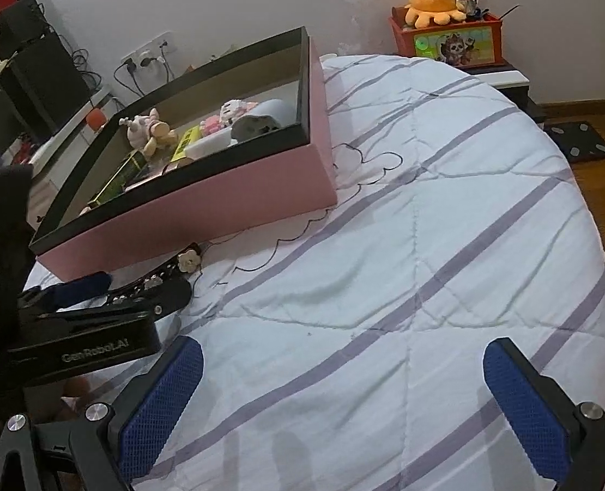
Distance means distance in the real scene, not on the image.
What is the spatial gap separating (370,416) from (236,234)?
0.145m

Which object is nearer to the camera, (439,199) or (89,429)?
(89,429)

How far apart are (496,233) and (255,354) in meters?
0.134

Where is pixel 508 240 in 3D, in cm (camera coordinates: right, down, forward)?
(10.0, -0.3, 14.3)

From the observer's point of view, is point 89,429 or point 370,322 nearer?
point 89,429

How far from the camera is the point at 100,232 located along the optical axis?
0.221m

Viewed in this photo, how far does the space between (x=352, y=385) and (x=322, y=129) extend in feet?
0.533

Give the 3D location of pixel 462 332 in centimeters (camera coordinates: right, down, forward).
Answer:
(6.6, 3.7, 12.7)

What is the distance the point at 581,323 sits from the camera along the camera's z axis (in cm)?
10.5

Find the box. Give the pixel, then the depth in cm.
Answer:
(217, 204), 20.2 cm

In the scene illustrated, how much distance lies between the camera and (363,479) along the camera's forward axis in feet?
0.341

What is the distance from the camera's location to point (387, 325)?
0.142 m

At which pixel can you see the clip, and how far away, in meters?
(186, 259), 0.213 meters

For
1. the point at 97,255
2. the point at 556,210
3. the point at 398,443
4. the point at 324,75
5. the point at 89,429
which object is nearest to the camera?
the point at 89,429

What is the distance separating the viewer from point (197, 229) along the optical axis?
21.9 centimetres

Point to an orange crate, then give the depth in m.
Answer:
[448,38], 0.785 m

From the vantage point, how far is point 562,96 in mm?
1047

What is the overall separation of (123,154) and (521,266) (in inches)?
17.98

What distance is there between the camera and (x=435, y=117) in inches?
8.84

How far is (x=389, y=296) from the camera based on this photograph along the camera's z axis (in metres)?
0.151
